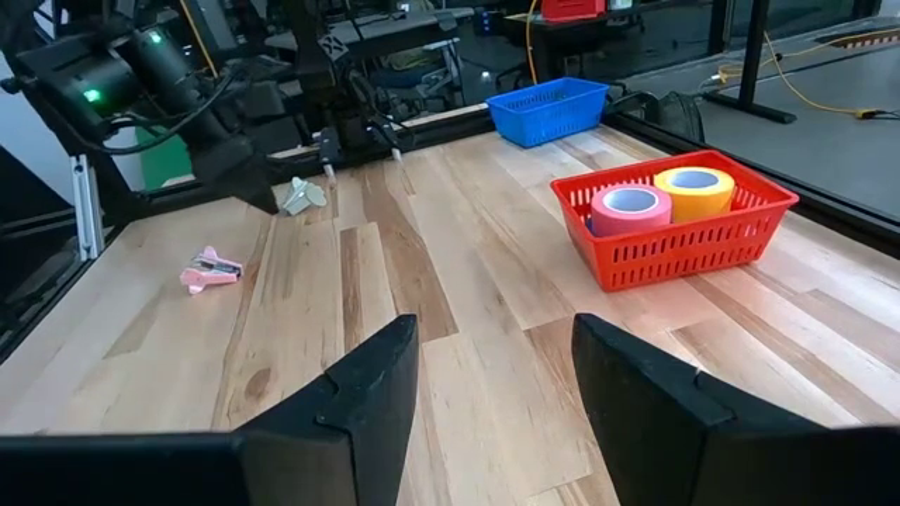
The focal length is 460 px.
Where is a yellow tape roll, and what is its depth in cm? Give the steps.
Pixel: (698, 187)
Opposite edges: (671, 196), (733, 184)
Span in pixels = sqrt((733 - 671)^2 + (196 - 184)^2) = 63 px
True span: about 4.8 cm
Depth = focal length * true span / span in pixels = 460 * 4.8 / 63 = 35.0 cm
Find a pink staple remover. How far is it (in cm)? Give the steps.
Pixel: (211, 269)
Opposite edges: (191, 293), (224, 260)
Span in pixels = sqrt((224 - 191)^2 + (293 - 260)^2) = 47 px
True span: about 4.6 cm
Depth = focal length * true span / span in pixels = 460 * 4.6 / 47 = 45.0 cm
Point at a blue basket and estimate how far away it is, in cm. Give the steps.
Pixel: (549, 111)
Opposite edges: (496, 126), (604, 96)
Span in pixels = sqrt((604 - 496)^2 + (126 - 96)^2) = 112 px
True span: about 16.3 cm
Depth = focal length * true span / span in pixels = 460 * 16.3 / 112 = 66.9 cm
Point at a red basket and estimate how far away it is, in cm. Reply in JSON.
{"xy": [636, 259], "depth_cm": 33.9}
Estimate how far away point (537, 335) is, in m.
0.329
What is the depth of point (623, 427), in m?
0.081
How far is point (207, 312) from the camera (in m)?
0.430
